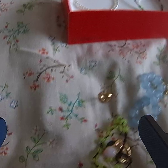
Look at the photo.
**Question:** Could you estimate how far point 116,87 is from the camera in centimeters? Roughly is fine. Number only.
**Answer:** 19

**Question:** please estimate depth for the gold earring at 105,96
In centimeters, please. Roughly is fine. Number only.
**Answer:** 18

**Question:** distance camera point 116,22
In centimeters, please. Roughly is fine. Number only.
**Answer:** 18

